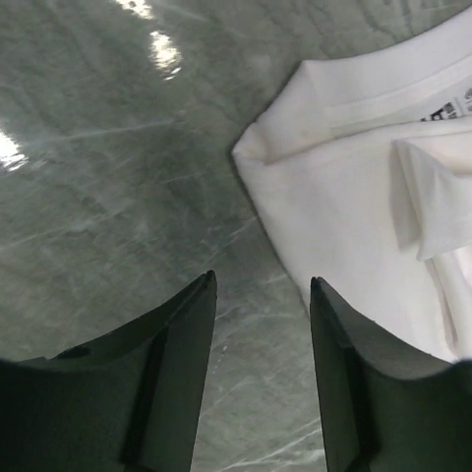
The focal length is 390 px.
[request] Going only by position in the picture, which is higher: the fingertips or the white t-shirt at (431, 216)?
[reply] the white t-shirt at (431, 216)
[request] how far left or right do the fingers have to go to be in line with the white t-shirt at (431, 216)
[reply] 81 millimetres right
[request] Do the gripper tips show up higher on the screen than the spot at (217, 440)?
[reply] yes
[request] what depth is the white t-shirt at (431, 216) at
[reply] about 190 millimetres
